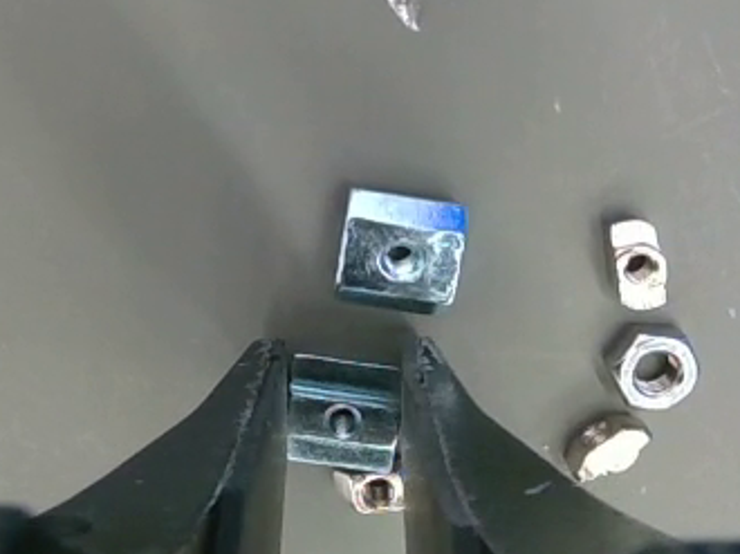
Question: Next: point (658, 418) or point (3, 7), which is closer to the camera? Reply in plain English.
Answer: Point (3, 7), it seems.

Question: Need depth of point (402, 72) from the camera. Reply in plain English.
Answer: 0.137 m, roughly.

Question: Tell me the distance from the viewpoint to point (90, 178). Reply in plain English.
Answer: 0.141 m from the camera.

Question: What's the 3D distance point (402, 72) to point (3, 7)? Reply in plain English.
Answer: The distance is about 0.063 m.

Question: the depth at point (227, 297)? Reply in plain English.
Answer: I'd say 0.148 m.

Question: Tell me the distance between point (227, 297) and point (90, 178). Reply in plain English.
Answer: About 0.030 m, straight-line.

